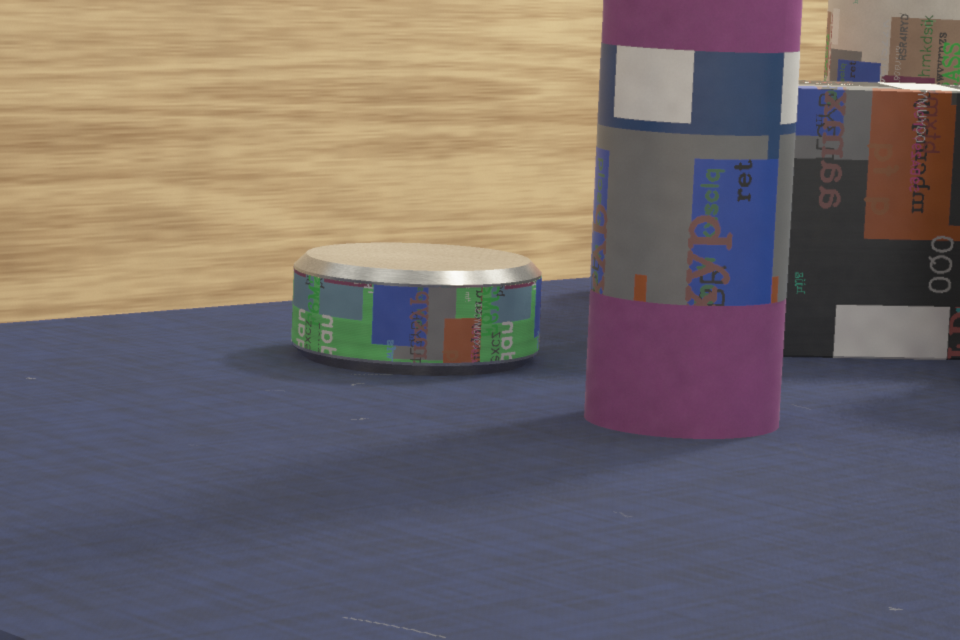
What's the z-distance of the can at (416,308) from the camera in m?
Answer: ~0.934 m
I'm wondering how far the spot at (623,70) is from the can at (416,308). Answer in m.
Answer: ~0.131 m
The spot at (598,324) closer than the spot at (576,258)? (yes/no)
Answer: yes
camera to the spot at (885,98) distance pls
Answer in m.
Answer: ~1.004 m
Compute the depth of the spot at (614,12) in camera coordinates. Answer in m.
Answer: ~0.846 m
